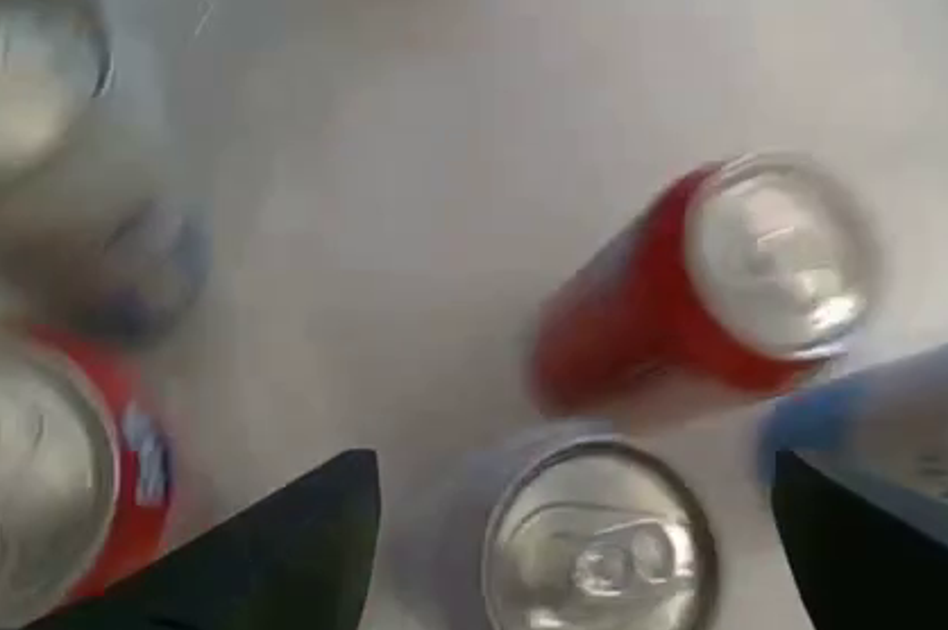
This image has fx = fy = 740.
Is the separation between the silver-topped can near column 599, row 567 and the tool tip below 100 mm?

yes

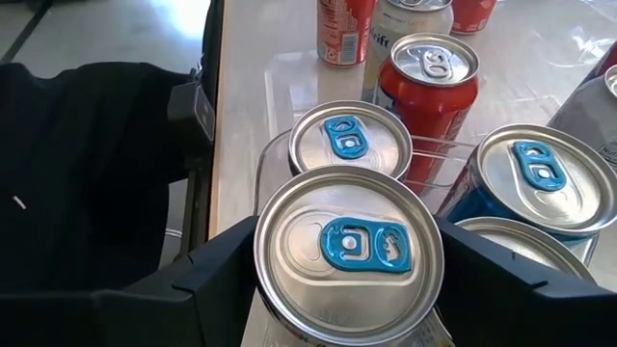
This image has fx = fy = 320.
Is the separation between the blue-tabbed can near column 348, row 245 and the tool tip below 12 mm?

no

